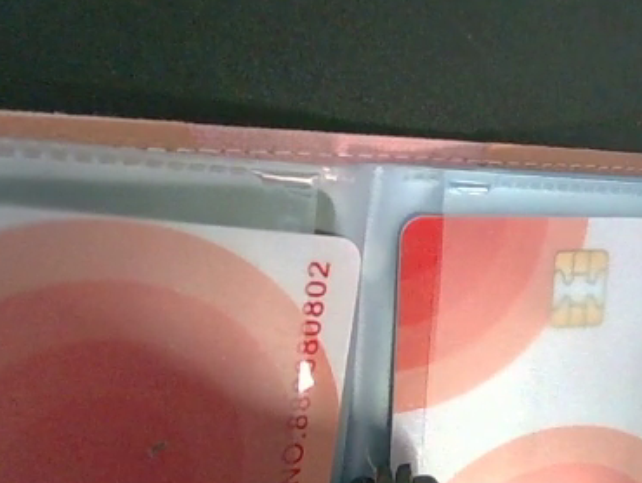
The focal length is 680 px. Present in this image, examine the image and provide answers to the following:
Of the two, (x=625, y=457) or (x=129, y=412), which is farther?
(x=625, y=457)

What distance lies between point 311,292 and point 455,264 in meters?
0.023

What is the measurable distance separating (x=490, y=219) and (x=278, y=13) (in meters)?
0.037

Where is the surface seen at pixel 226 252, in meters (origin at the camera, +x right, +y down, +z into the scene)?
(-0.010, 0.001, 0.072)

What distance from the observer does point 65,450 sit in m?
0.068

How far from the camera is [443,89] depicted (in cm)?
9.4

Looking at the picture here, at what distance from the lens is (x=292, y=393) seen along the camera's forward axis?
0.251ft

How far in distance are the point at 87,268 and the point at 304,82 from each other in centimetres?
3.6

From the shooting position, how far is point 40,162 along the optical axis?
0.213ft

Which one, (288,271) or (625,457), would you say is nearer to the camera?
(288,271)

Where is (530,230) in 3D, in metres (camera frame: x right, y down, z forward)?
(0.029, -0.002, 0.091)

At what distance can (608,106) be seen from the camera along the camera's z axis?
0.348 ft

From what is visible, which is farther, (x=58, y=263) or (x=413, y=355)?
(x=413, y=355)

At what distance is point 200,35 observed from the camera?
0.081m

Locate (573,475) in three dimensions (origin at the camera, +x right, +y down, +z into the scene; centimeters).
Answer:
(3.8, 3.5, 9.8)

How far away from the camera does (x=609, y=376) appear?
0.098 metres

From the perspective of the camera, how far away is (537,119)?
0.101 meters

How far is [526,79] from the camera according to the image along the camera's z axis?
0.326 ft

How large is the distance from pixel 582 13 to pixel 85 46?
71 mm

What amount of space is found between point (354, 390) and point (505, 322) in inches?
0.92
